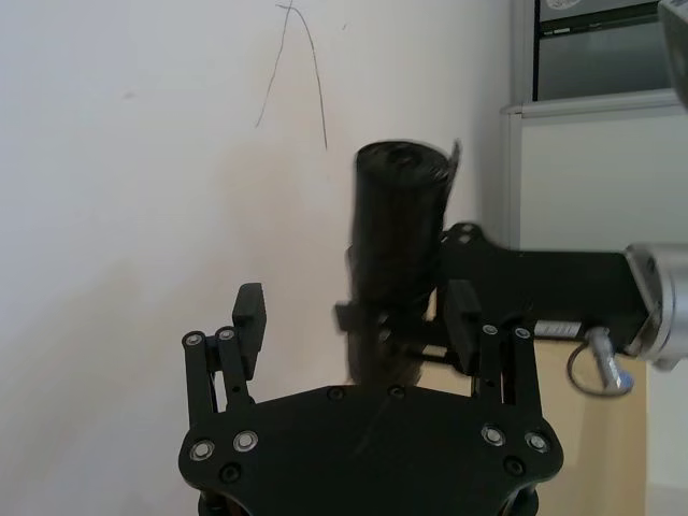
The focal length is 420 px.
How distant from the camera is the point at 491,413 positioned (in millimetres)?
110

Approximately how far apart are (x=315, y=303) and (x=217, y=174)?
0.541ft

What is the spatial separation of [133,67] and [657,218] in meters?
0.738

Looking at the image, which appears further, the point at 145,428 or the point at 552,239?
the point at 552,239

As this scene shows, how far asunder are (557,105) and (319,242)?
19.17 inches

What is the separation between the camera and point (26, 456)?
191 mm

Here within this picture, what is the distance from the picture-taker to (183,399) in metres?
0.269

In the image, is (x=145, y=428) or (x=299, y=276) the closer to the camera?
(x=145, y=428)

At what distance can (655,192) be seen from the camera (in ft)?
2.085

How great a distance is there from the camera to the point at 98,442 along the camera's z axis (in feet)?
0.726

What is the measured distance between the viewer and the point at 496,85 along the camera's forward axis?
80.4 cm

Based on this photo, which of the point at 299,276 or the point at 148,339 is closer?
the point at 148,339

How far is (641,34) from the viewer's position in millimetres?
786

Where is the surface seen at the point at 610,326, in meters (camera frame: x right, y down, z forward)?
(0.119, 0.030, 0.187)

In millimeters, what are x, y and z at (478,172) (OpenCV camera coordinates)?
(251, -160, 779)

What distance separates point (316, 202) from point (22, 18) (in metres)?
0.224

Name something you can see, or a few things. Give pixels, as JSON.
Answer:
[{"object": "garbage bag", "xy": [399, 247]}]

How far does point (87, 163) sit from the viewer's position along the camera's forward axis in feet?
0.649
